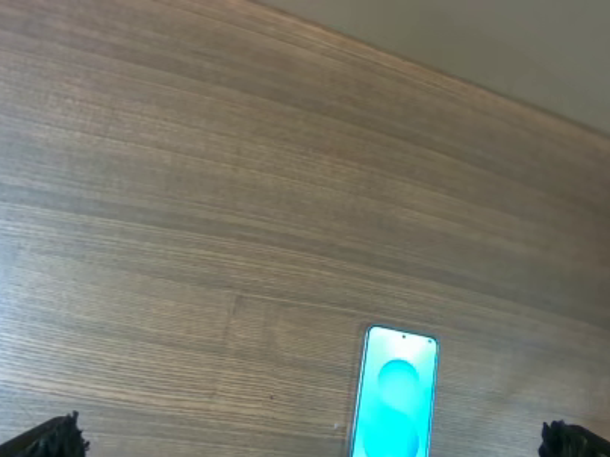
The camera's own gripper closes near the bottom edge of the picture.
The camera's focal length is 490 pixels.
Prompt: Work out how far the gripper fingertips are from the phone @ [398, 373]. Answer in m.
Response: Straight-line range from the fingertips to the phone @ [398, 373]: 0.346 metres.

